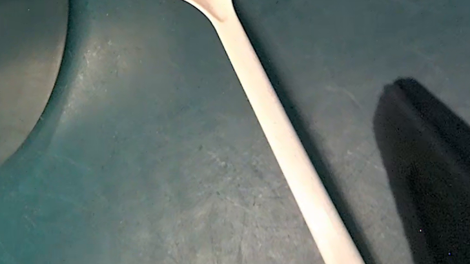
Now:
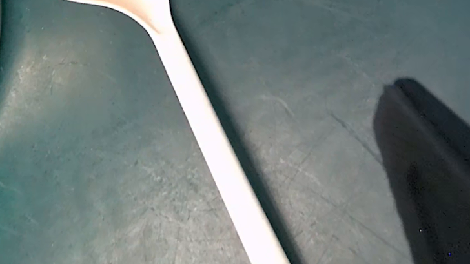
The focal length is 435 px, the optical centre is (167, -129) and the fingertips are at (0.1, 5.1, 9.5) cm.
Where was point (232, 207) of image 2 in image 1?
[299, 196]
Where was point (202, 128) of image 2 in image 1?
[266, 116]
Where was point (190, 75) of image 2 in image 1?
[252, 63]
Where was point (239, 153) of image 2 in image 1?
[304, 143]
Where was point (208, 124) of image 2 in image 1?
[272, 113]
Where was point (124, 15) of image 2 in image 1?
[187, 3]
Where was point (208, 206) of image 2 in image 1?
[273, 193]
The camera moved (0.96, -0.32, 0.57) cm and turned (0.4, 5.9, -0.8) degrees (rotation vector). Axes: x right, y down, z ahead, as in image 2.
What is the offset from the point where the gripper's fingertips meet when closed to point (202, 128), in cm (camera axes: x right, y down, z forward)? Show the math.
In image 1: (266, 116)
Lens distortion: small
With the camera's turn undone = (266, 116) rotated by (-0.4, -5.9, 0.8) degrees = (217, 117)
Parallax in x = 217 - 202 = 15 px
Pixels from centre = 217 - 167 = 50 px
Depth = (focal length * move right - pixels from centre * move ahead) / parallax = (435 * 0.96 - 50 * 0.57) / 15 = (417.6 - 28.5) / 15 = 389.1 / 15 = 25.9 cm
Right of the camera: about 2.1 cm
Down from the camera: about 14.2 cm
From the fingertips = (right, down, depth) - fingertips = (2.1, 14.2, 25.9) - (0.1, 5.1, 9.5) = (2.0, 9.1, 16.4) cm
Between the fingers? no
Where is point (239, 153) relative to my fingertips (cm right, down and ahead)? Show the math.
In image 1: (304, 143)
Lens distortion: small
With the camera's turn undone = (304, 143) rotated by (-0.4, -5.9, 0.8) degrees = (253, 142)
Parallax in x = 253 - 239 = 14 px
Pixels from centre = 253 - 167 = 86 px
Depth = (focal length * move right - pixels from centre * move ahead) / parallax = (435 * 0.96 - 86 * 0.57) / 14 = (417.6 - 49.02) / 14 = 368.58 / 14 = 26.3 cm
Right of the camera: about 4.3 cm
Down from the camera: about 15.9 cm
From the fingertips = (right, down, depth) - fingertips = (4.3, 15.9, 26.3) - (0.1, 5.1, 9.5) = (4.2, 10.8, 16.8) cm
Between the fingers? no
